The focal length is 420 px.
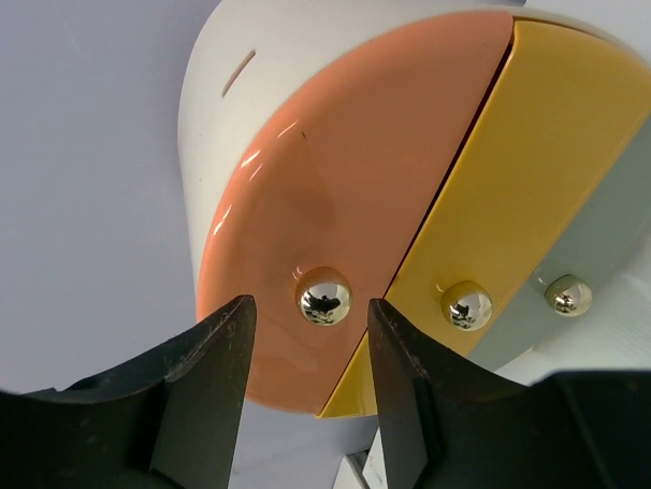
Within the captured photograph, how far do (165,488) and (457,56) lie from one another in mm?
137

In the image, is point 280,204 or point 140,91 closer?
point 280,204

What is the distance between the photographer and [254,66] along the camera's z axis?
0.529 ft

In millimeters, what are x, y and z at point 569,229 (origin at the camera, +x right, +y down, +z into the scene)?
(116, -7, 197)

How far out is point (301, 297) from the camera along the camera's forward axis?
0.166 metres

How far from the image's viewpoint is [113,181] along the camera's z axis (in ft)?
1.069

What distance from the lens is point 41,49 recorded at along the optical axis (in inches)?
10.88

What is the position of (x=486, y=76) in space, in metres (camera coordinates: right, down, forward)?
(0.053, -0.055, 0.138)

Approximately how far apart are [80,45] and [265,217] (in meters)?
0.233

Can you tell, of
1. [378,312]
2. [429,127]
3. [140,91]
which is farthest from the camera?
[140,91]

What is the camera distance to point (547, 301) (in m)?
0.237

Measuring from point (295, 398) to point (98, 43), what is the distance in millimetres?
267

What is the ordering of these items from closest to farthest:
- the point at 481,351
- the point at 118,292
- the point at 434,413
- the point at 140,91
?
1. the point at 434,413
2. the point at 481,351
3. the point at 140,91
4. the point at 118,292

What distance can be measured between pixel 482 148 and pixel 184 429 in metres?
0.134

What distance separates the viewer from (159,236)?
358 mm

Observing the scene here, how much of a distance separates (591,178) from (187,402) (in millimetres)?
181

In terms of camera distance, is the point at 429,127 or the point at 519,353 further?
the point at 519,353

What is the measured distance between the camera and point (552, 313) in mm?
254

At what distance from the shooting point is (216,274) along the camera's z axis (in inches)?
6.24

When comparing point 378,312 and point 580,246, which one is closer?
point 378,312

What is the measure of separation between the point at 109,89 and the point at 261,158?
0.225 m

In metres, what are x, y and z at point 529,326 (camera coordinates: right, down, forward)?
(0.125, 0.050, 0.255)

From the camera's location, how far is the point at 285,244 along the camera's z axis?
0.158 meters
